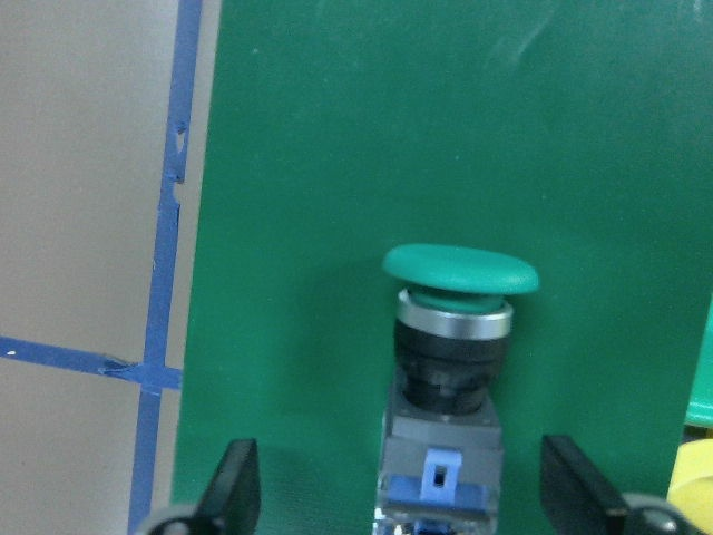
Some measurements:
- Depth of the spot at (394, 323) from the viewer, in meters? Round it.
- about 0.14 m
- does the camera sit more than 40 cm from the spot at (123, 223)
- nope
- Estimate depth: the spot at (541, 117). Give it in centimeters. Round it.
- about 14 cm
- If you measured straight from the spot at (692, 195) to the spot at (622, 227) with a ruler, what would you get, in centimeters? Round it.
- about 2 cm
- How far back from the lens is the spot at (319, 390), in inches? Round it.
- about 6 in
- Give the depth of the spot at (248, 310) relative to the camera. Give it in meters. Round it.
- about 0.16 m
